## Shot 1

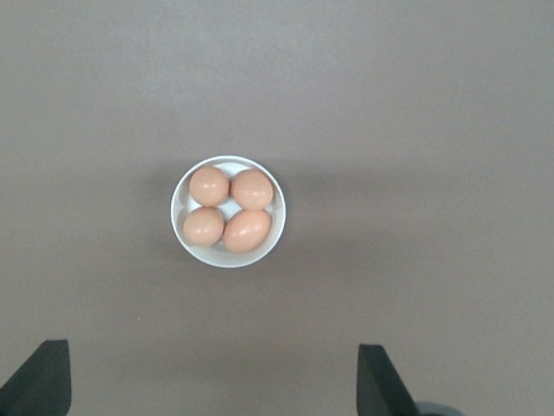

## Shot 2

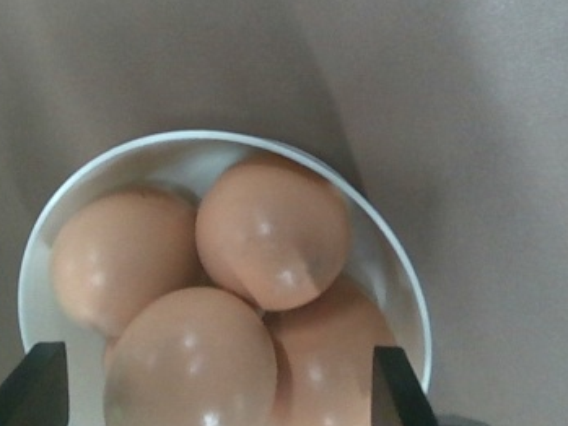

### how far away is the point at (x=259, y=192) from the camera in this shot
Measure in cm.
Roughly 16.2 centimetres from the viewpoint.

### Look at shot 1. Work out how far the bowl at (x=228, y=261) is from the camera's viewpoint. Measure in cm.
The depth is 52.4 centimetres.

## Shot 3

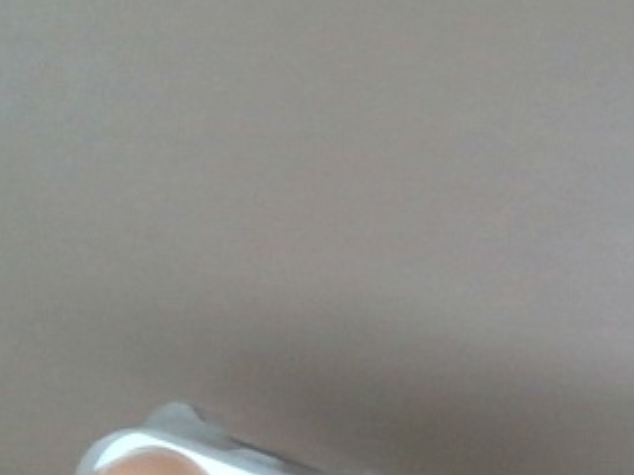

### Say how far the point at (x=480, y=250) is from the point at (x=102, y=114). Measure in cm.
~14.3 centimetres

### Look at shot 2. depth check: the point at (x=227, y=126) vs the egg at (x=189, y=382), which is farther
Probably the point at (x=227, y=126).

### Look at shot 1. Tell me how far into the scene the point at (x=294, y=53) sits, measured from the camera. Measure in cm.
Approximately 51.7 centimetres.

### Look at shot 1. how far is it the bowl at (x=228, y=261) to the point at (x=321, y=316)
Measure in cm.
About 14.1 centimetres apart.

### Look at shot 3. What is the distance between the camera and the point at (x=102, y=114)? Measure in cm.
The camera is 33.0 centimetres from the point at (x=102, y=114).

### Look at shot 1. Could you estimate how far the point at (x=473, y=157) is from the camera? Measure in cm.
Its depth is about 55.4 centimetres.

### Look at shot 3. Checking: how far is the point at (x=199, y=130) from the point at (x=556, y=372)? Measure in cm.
I get 14.5 centimetres.

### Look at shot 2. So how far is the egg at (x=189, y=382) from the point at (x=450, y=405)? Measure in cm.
About 11.0 centimetres apart.

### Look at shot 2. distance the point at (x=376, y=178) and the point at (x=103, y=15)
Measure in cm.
10.3 centimetres or so.

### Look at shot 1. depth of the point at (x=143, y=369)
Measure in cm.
It's roughly 59.6 centimetres from the lens.

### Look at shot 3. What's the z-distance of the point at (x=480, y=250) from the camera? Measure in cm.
I'd say 28.2 centimetres.

